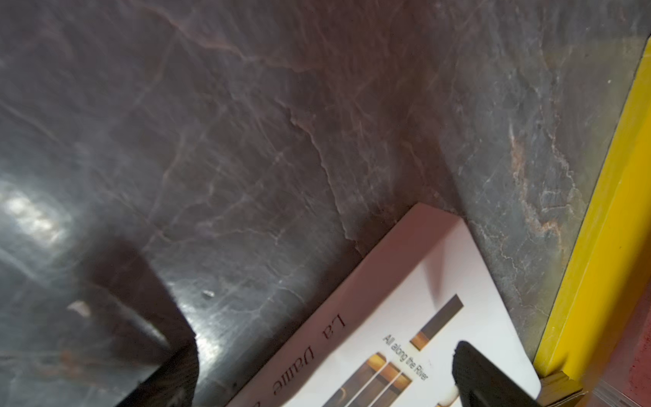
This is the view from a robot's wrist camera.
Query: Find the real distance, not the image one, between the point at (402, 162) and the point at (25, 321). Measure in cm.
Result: about 13.1 cm
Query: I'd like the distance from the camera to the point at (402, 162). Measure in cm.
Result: about 11.0 cm
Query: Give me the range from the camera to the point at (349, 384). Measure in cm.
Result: about 10.3 cm
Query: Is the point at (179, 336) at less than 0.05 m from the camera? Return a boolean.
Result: false
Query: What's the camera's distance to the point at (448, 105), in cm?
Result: about 11.2 cm
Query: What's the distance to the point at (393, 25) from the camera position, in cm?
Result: about 9.0 cm
